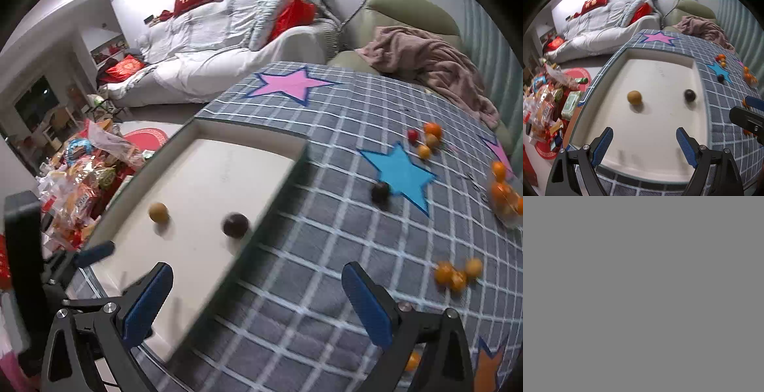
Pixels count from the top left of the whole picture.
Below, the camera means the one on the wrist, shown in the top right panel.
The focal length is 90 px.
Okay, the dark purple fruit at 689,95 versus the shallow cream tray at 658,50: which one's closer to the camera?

dark purple fruit

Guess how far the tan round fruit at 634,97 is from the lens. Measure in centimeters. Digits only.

15.6

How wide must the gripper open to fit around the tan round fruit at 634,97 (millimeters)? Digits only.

26

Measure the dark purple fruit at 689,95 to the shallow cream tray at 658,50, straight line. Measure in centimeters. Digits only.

16.5

